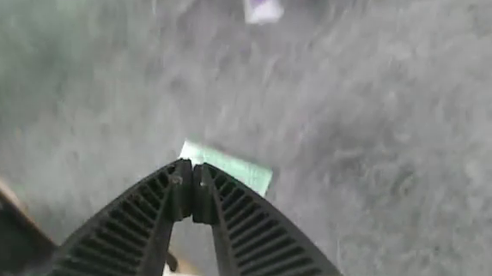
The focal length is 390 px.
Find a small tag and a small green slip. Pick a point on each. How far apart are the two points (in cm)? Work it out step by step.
Small tag: at (258, 4), depth ≈ 24.2 cm
Small green slip: at (233, 165), depth ≈ 25.2 cm
Gap in the image plane ≈ 10.3 cm
Depth gap = 25.2 − 24.2 = 1.0 cm
Distance = √(gap in the image plane² + depth gap²) = √(10.3² + 1.0²) = 10.3 cm
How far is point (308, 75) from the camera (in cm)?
24.9
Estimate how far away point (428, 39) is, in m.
0.253
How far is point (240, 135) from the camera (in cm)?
25.0
